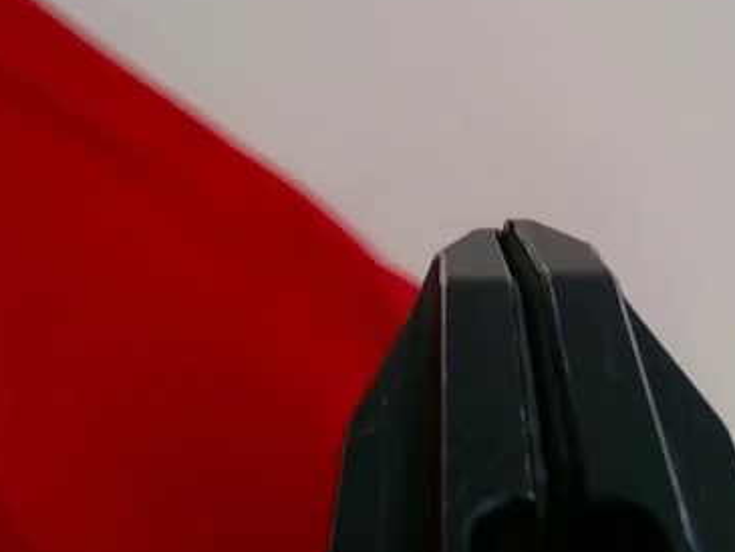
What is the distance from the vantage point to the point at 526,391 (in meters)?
0.06

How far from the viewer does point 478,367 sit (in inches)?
2.54

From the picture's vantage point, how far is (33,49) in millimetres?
188

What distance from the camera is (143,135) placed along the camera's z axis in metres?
0.18

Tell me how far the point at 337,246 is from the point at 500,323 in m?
0.10

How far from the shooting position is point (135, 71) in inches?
7.32

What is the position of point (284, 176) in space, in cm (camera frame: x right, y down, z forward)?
(-1.7, -2.1, 17.1)

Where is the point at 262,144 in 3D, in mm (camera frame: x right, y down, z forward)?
(-23, -29, 176)

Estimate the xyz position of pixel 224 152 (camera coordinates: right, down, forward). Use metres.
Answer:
(-0.031, -0.027, 0.175)

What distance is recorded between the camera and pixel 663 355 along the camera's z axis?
6.6 cm

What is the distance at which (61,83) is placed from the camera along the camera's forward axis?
18.4 cm

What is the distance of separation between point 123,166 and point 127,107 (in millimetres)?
15

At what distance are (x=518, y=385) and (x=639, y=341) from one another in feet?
0.04

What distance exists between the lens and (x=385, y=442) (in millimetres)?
64

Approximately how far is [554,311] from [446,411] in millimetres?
14

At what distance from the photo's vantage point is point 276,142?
0.18 metres
